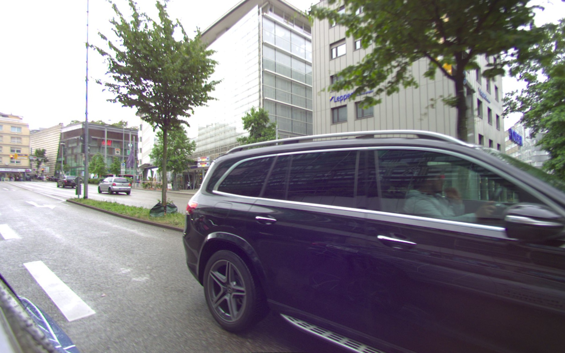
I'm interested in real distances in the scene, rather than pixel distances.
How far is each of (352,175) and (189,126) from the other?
951cm

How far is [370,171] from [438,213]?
3.14ft

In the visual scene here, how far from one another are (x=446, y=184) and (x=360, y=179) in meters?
1.23

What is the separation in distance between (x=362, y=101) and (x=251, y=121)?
19333mm

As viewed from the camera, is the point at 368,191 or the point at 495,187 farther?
the point at 368,191

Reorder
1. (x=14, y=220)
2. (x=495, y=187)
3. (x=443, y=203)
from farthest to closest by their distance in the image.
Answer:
(x=14, y=220) > (x=443, y=203) > (x=495, y=187)

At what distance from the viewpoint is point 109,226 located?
29.0ft

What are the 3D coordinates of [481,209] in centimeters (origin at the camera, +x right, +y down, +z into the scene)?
(202, 33, 292)

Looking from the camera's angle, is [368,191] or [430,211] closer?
[368,191]

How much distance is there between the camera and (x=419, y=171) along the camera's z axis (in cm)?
282

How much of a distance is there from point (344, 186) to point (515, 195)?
3.28 ft

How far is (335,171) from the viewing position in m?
2.27

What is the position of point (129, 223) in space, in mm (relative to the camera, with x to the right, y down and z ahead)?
(-4604, 1461, 9125)

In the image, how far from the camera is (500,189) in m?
1.58

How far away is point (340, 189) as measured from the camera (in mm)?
2366

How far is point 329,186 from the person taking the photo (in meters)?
2.28

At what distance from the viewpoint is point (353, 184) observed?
2.14m

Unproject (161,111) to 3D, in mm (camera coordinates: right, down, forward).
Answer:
(-4102, -2180, 10317)

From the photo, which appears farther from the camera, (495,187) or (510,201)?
(495,187)

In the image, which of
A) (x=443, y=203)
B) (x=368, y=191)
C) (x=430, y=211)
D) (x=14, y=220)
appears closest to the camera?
(x=368, y=191)

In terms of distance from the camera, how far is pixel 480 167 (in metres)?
1.79

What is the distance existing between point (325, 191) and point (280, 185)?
1.73ft

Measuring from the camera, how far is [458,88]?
431 cm
